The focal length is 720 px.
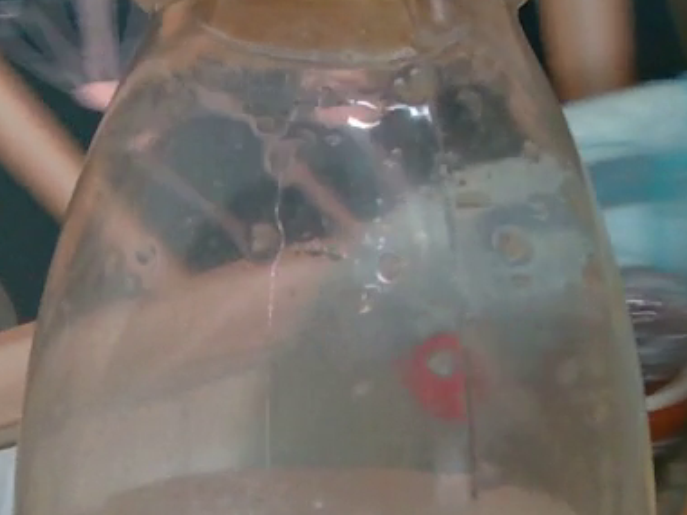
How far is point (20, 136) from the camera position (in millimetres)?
460

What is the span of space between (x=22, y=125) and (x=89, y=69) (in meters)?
0.065

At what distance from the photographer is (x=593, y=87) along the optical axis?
0.473 meters

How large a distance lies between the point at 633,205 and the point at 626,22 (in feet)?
0.674

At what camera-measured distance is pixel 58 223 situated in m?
0.519

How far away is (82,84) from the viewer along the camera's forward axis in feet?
1.433

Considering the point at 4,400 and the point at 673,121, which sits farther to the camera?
the point at 4,400

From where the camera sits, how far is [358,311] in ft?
0.237

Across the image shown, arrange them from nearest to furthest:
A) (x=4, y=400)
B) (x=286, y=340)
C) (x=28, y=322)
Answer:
(x=286, y=340)
(x=28, y=322)
(x=4, y=400)

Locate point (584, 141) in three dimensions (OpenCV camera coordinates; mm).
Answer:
(87, -42, 267)

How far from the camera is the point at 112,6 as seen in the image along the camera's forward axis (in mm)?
403

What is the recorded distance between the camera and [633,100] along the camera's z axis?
0.254 metres

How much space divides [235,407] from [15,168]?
1.537 feet

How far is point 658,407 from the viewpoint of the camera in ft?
0.953

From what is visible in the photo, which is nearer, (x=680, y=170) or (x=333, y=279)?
(x=333, y=279)

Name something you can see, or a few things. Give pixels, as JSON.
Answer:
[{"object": "clear bottle", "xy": [342, 320]}]

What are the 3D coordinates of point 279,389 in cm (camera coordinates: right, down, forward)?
(-0.6, 1.3, 7.0)
